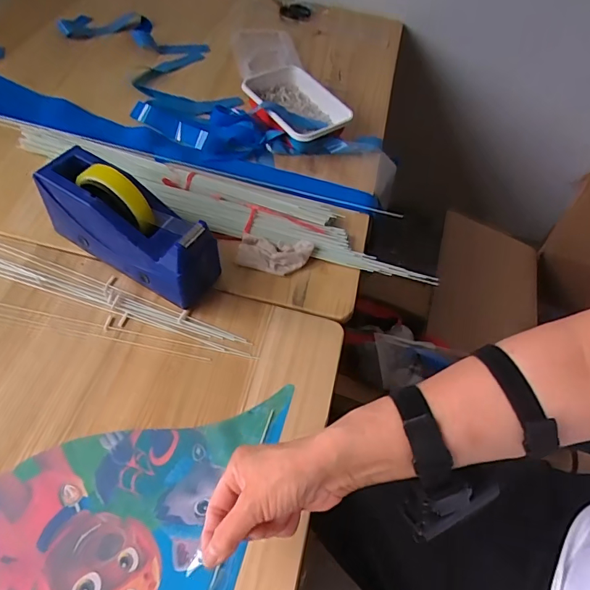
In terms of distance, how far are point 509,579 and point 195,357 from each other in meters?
0.357

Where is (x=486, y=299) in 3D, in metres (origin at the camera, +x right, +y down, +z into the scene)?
(0.457, 0.010, 1.084)

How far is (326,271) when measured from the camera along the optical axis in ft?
1.884

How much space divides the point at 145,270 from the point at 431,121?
3.425 ft

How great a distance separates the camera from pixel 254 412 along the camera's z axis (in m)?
0.461

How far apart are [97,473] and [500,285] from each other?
3.058ft

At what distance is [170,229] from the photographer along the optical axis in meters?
0.472

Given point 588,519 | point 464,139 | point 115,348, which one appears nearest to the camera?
point 588,519

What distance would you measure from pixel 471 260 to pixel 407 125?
46.8 centimetres

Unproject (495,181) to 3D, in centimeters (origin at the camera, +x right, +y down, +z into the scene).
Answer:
(69.2, -39.3, 156.4)

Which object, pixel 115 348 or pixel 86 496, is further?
pixel 115 348

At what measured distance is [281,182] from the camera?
646 millimetres

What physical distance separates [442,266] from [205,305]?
0.696 meters

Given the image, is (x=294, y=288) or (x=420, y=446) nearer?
(x=420, y=446)

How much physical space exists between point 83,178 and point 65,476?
0.980 ft

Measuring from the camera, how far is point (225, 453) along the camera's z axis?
0.438 metres

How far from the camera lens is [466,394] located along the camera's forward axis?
1.040 feet

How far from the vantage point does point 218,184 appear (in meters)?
0.622

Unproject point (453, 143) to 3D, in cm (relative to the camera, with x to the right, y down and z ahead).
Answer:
(48.7, -46.6, 139.2)

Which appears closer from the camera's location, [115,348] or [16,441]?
[16,441]

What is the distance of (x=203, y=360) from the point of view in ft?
1.604

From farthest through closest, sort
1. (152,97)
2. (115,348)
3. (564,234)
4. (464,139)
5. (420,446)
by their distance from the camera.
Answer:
1. (464,139)
2. (564,234)
3. (152,97)
4. (115,348)
5. (420,446)

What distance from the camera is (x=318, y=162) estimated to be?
718 millimetres
